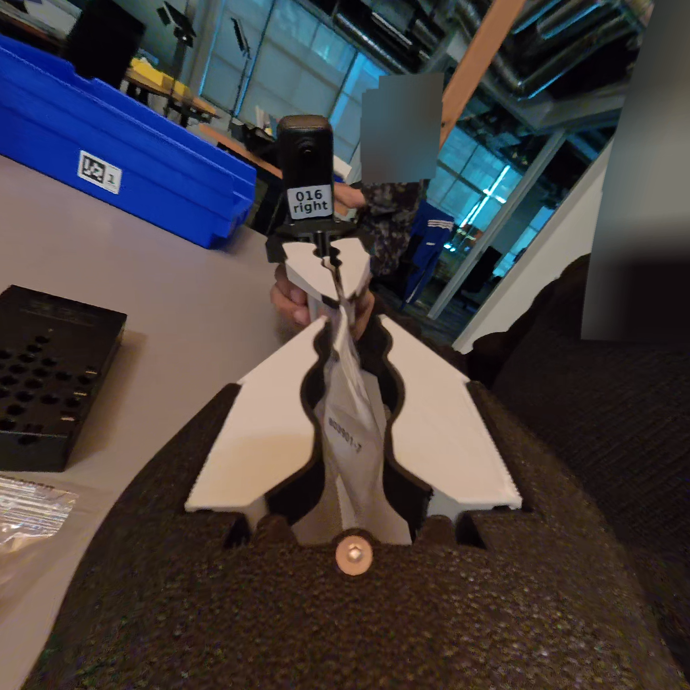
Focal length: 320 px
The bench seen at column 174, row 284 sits 33.0 cm from the camera.
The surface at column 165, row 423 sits 19.5 cm from the camera.
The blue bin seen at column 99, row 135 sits 36.7 cm from the camera.
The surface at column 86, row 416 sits 17.0 cm from the camera.
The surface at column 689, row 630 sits 13.0 cm from the camera.
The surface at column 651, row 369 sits 19.7 cm from the camera.
